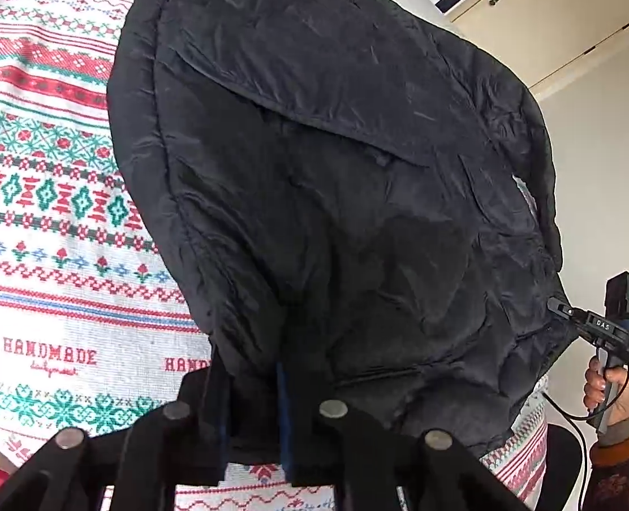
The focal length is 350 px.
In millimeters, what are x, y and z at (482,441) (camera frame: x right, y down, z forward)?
(110, 113, 177)

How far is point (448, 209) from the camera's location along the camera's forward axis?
22.7 cm

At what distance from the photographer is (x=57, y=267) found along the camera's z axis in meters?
0.110

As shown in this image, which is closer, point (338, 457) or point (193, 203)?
point (338, 457)

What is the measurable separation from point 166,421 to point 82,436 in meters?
0.020

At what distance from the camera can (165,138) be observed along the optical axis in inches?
5.25

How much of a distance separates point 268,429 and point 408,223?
0.482 ft

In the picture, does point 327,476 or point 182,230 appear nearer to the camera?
point 327,476

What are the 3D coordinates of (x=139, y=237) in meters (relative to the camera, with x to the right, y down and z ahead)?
(-0.075, -0.008, 0.136)

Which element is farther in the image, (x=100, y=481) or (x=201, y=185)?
(x=201, y=185)

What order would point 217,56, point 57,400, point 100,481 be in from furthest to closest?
point 217,56
point 57,400
point 100,481

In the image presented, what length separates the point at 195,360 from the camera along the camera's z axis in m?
0.133

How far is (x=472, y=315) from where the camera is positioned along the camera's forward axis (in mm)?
206

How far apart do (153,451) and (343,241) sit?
5.35 inches

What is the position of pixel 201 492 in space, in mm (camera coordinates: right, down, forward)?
(-45, 104, 120)

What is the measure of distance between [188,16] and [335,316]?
0.189m

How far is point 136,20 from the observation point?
6.06 inches

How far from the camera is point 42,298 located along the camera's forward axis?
0.338ft

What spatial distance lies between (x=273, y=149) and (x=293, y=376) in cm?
11.5

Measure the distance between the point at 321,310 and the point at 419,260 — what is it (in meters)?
0.077

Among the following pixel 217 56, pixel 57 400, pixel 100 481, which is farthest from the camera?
pixel 217 56

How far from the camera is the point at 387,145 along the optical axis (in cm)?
21.2

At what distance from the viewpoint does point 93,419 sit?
0.332 ft
